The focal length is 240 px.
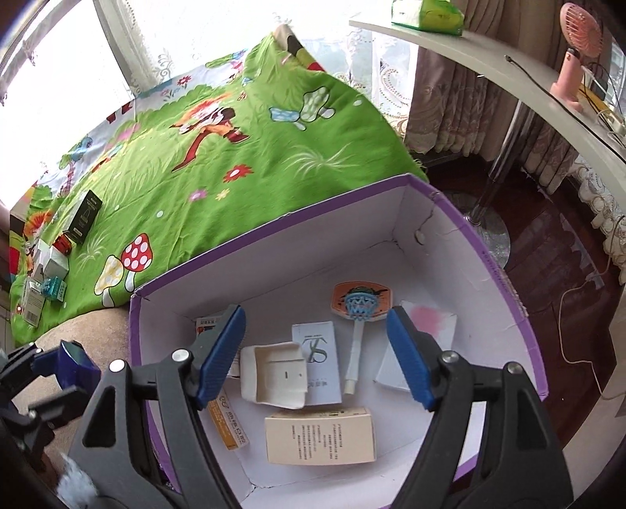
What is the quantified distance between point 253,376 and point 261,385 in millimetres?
12

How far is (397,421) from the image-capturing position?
7.52 inches

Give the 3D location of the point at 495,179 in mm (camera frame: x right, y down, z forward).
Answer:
(550, -194, 572)

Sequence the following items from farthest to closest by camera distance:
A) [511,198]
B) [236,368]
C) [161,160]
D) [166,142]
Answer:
[511,198] → [166,142] → [161,160] → [236,368]

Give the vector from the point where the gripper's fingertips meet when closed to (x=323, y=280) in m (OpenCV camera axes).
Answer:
(0.007, 0.007, 0.155)

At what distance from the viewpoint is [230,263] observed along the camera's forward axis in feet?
0.693

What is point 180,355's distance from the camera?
6.9cm

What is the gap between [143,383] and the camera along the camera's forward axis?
0.182 feet

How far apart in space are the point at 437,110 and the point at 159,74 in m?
0.973

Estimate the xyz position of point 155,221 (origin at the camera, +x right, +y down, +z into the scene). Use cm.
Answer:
(-19.0, -2.6, 23.7)

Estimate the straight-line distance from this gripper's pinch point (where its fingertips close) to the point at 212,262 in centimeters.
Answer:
11.8

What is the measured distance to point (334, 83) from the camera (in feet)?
0.847

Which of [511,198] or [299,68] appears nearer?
[299,68]

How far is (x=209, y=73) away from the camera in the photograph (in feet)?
1.559

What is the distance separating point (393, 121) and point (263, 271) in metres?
0.912

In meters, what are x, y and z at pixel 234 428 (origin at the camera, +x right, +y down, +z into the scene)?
(-0.088, 0.196, 0.188)

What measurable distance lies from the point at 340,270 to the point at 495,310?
181 mm

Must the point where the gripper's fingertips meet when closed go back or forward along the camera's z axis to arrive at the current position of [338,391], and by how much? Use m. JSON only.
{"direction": "forward", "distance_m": 0.063}

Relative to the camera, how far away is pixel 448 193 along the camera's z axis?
0.928m

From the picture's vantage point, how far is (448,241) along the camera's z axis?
8.03 inches

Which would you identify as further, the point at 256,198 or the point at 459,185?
the point at 459,185

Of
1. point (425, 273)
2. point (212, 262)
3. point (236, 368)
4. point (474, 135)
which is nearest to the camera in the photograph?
point (212, 262)

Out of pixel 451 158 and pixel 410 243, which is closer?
pixel 410 243

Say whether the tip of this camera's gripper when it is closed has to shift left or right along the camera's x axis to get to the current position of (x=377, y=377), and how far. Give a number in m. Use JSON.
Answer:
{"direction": "right", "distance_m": 0.056}

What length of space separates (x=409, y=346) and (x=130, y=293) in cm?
25.7

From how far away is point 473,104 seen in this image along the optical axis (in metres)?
0.704
